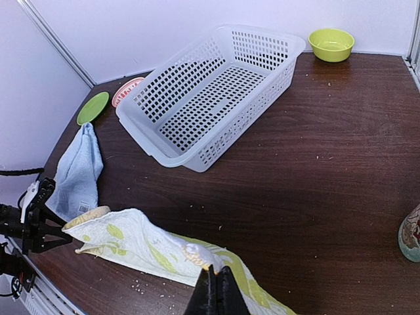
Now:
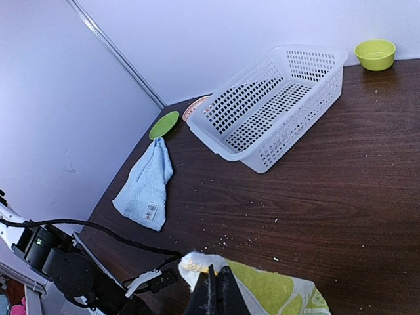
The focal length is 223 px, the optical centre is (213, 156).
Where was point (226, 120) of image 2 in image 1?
[160, 107]
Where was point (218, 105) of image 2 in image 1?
[152, 91]
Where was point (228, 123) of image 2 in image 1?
[162, 110]
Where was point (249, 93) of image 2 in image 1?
[187, 76]
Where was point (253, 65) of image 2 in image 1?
[193, 46]
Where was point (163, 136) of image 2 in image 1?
[91, 122]
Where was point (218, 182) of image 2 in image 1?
[153, 180]
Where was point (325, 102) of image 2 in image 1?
[274, 93]
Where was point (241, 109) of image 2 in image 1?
[177, 94]
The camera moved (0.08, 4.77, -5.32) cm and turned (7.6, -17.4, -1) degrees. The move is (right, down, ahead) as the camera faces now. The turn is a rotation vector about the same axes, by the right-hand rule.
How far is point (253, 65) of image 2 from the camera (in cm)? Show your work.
Same point in image 1: (193, 46)
Lens distortion: too large to triangulate
Depth by eye ≈ 56.2 cm
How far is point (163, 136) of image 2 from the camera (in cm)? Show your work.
Same point in image 1: (91, 122)
Lens distortion: too large to triangulate
Depth by eye ≈ 81.8 cm
